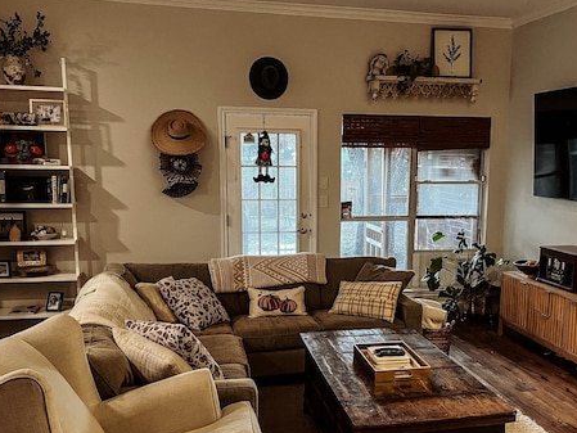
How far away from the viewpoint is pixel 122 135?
5.42m

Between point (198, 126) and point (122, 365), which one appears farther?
point (198, 126)

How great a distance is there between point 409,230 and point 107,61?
311 cm

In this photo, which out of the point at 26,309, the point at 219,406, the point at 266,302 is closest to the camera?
the point at 219,406

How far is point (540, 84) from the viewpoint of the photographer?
5.44 m

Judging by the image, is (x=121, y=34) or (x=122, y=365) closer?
(x=122, y=365)

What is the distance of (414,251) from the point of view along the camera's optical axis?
6049 mm

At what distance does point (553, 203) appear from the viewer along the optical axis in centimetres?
518

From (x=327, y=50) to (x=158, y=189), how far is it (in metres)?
1.95

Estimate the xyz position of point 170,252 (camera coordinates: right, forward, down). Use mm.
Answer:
(-1045, 5571, 324)

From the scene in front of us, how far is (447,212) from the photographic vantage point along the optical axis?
20.0 feet

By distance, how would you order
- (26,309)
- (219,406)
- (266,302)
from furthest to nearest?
(26,309) → (266,302) → (219,406)

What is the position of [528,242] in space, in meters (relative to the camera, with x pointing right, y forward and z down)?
(2.24, 5.60, 0.24)

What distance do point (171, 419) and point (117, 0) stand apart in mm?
3968

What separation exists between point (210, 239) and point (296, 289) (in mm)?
1358

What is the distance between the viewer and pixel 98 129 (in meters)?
5.38

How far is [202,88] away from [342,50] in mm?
1309

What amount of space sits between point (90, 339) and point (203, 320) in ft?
4.83

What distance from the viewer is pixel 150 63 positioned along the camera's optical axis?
5422 mm

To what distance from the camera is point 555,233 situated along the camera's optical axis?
203 inches

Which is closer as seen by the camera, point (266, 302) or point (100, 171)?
point (266, 302)

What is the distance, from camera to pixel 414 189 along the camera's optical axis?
19.6 feet

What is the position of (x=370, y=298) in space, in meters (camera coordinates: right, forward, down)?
(0.59, 4.37, 0.59)
